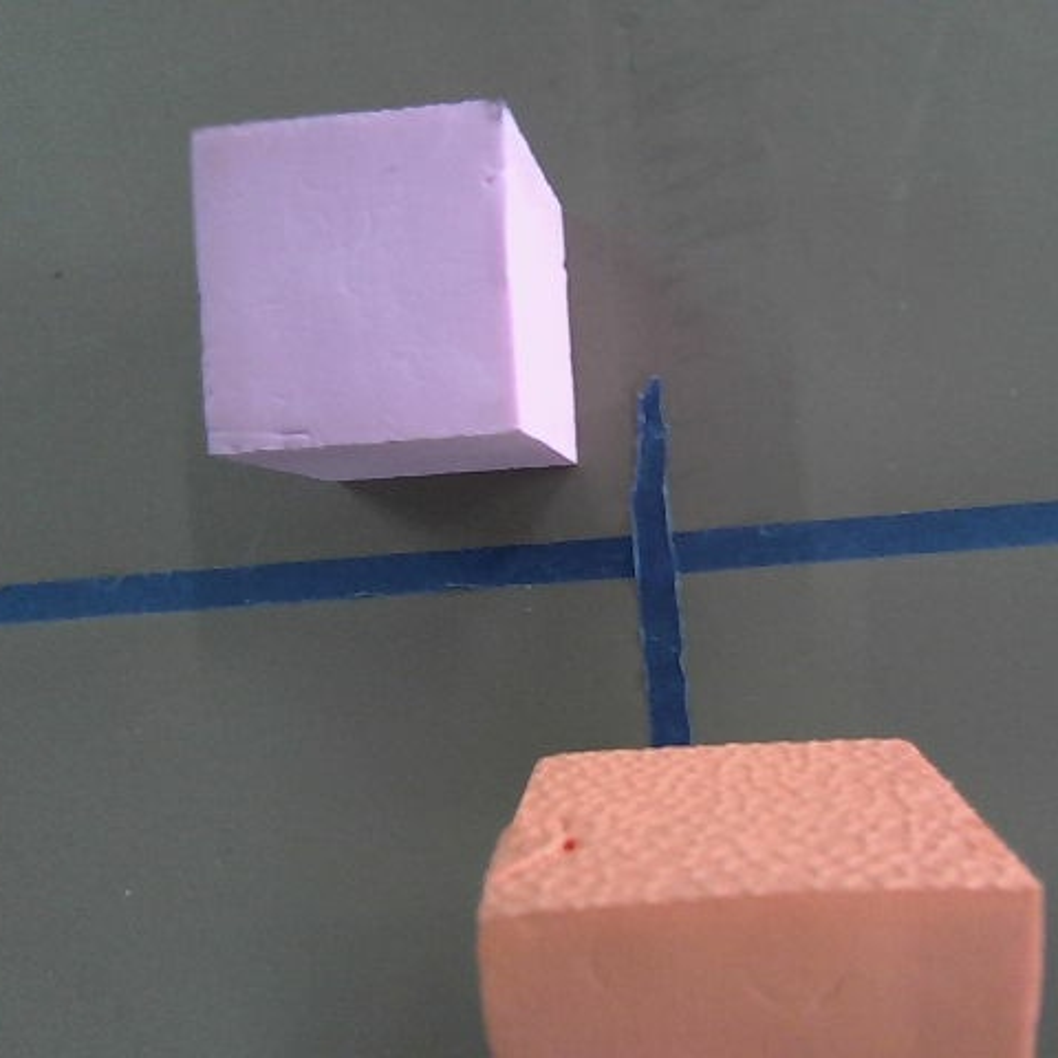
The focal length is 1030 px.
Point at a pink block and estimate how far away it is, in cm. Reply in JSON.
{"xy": [389, 287], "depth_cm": 18.8}
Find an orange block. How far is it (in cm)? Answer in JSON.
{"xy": [761, 891], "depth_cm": 10.0}
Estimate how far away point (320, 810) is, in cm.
24.5
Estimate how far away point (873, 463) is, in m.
0.240
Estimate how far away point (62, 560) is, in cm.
25.1
